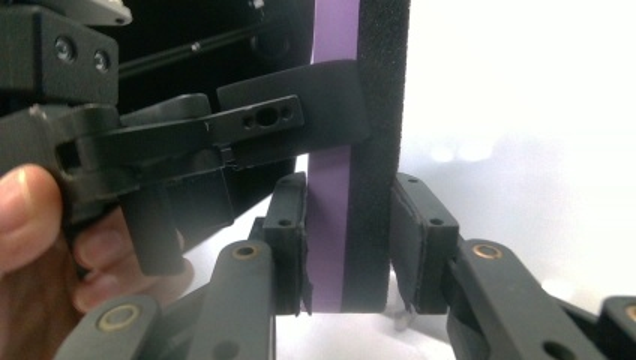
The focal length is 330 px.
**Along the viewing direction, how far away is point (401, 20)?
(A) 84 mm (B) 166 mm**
(A) 84 mm

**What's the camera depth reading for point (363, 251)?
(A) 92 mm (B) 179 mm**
(A) 92 mm

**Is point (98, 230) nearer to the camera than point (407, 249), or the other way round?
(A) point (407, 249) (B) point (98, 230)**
(A) point (407, 249)

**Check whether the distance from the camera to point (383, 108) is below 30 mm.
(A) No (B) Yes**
(A) No

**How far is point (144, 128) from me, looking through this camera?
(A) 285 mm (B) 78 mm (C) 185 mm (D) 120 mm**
(B) 78 mm

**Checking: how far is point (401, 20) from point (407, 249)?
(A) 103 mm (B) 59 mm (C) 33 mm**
(B) 59 mm

